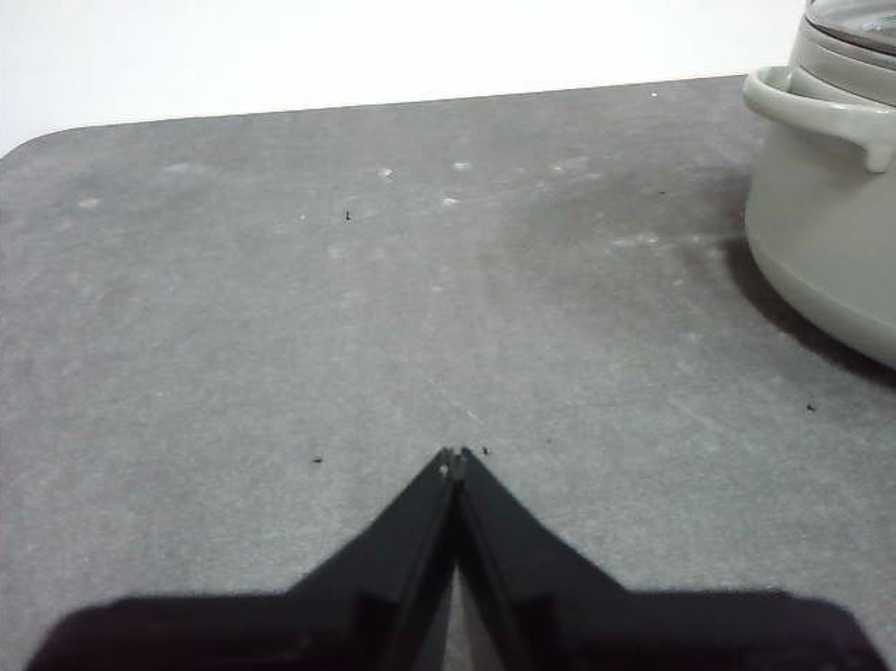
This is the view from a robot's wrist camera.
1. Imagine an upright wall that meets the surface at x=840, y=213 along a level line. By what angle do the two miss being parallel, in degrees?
4
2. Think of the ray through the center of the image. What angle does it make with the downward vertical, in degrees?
54
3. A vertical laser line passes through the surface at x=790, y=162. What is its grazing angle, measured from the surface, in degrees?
7
